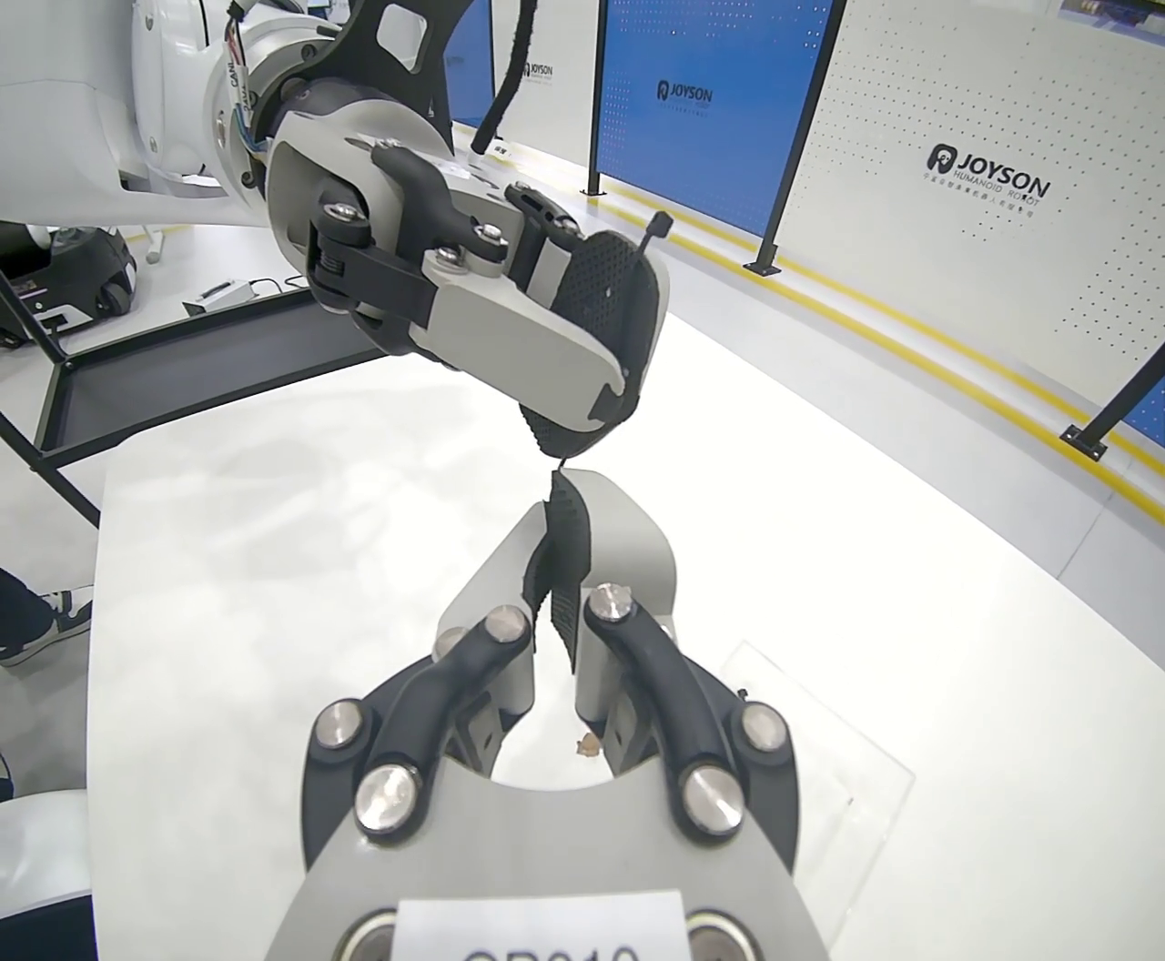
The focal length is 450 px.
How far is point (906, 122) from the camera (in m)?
0.965
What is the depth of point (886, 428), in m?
1.371
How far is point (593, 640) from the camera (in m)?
0.082
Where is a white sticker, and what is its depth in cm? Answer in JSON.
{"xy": [612, 925], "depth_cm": 4.8}
